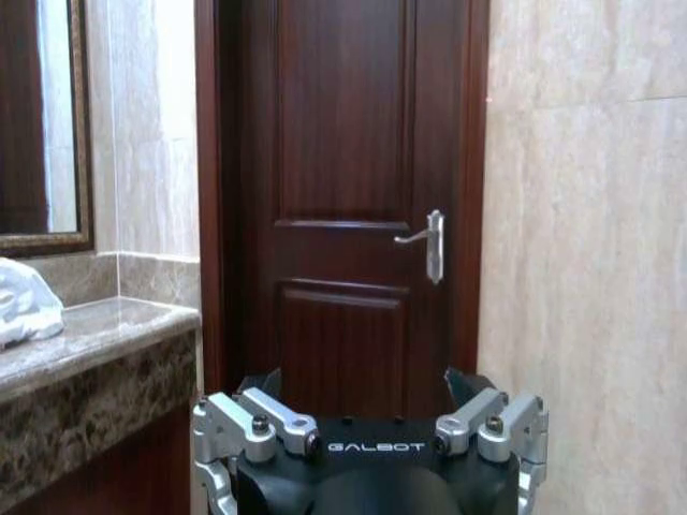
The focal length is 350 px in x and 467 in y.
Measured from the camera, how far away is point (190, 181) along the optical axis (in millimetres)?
1117

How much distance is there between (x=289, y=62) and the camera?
1079 millimetres

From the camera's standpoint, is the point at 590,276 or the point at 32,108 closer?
the point at 590,276

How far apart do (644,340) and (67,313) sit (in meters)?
1.489

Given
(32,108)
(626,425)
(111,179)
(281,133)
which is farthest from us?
(32,108)

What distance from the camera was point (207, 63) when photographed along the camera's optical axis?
1.038 meters

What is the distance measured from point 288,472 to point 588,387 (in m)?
0.877

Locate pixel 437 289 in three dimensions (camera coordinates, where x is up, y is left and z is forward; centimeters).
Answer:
(-5.7, -25.3, 96.7)

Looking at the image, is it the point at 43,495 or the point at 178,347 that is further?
the point at 178,347

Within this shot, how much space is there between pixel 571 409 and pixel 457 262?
35.5 cm

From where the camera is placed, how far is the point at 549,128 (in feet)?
2.507

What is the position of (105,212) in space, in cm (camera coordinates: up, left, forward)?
(12.7, 84.0, 120.4)

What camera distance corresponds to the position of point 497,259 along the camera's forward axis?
0.817 metres

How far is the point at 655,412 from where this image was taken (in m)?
0.731

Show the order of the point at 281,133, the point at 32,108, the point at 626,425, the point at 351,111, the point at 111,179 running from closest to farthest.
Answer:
1. the point at 626,425
2. the point at 351,111
3. the point at 281,133
4. the point at 111,179
5. the point at 32,108

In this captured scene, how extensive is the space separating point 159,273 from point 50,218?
1.858 feet

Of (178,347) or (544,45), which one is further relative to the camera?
(178,347)

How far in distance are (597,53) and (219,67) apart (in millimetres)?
977

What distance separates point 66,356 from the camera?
763 millimetres

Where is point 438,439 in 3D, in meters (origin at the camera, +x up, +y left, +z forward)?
(-0.048, -0.033, 0.125)

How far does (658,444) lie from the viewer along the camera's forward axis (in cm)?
73.2

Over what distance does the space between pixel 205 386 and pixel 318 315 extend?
413mm

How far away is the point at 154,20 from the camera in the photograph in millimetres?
1139
